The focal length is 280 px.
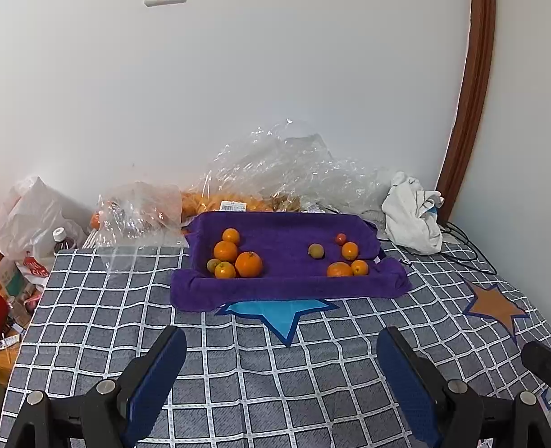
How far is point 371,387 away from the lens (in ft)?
0.898

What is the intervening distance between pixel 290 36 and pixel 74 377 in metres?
0.709

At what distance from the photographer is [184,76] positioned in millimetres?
520

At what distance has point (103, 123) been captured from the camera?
52.6cm

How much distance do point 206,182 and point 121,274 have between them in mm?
278

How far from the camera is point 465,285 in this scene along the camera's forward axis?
45.0 cm

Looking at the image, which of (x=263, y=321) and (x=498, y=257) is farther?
(x=498, y=257)

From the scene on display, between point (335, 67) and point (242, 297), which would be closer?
point (242, 297)

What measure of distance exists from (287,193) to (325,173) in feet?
0.332

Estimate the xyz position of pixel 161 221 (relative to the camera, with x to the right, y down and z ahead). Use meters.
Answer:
(-0.215, -0.009, 0.496)

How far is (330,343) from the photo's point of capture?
0.330m

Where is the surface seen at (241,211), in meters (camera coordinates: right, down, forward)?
(-0.069, -0.025, 0.558)

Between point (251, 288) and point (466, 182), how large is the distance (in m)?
0.719

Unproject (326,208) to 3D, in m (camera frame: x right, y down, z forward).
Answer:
(0.114, -0.036, 0.617)

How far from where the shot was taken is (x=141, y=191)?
20.26 inches

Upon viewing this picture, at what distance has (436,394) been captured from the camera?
0.200 feet

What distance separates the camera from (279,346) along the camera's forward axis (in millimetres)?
325

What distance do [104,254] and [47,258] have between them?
21.7cm

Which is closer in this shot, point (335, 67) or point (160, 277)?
point (160, 277)

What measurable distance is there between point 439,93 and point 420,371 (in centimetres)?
80.4

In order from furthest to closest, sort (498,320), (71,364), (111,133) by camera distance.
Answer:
(111,133) > (498,320) > (71,364)

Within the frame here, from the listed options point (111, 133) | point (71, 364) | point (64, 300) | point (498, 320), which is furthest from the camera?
point (111, 133)

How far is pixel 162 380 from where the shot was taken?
81 millimetres
